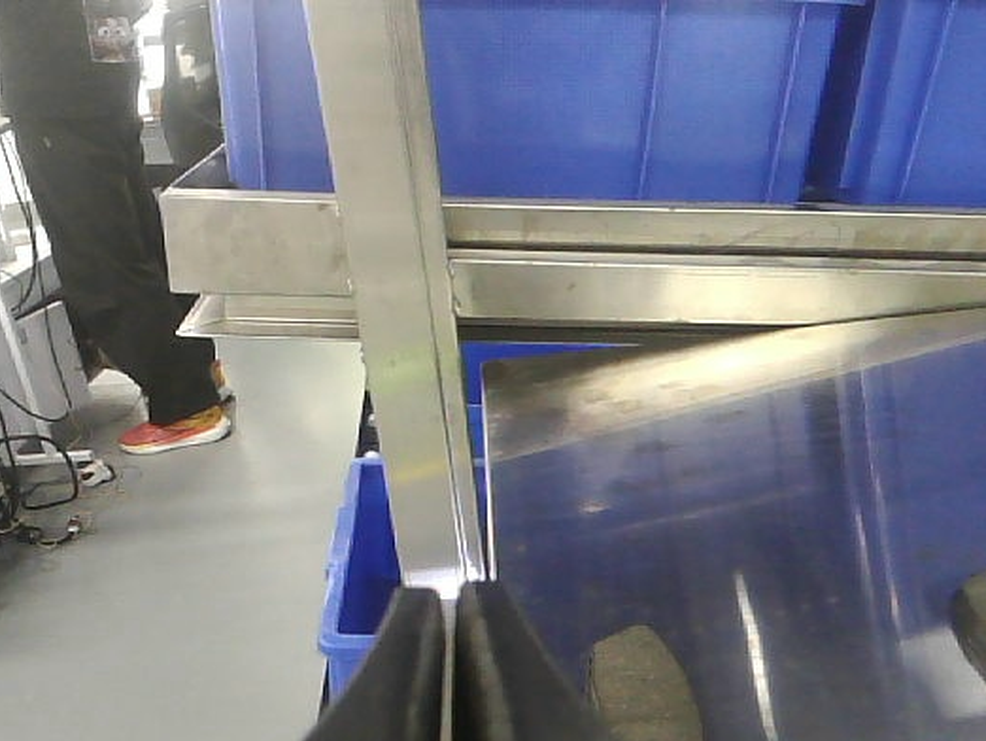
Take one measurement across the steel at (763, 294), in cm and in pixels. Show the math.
Actual span ~ 4.3 cm
Opposite edges: (763, 324), (764, 260)
Span in the image = sqrt((764 - 763)**2 + (324 - 260)**2) = 64 px
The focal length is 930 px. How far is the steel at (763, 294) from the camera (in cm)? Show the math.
Depth = focal length * actual span / span in the image = 930 * 4.3 / 64 = 62.5 cm
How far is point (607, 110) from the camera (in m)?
0.698
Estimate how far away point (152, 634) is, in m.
1.814
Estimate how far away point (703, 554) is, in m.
0.408
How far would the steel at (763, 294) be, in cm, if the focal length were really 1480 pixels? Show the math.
Depth = focal length * actual span / span in the image = 1480 * 4.3 / 64 = 99.4 cm
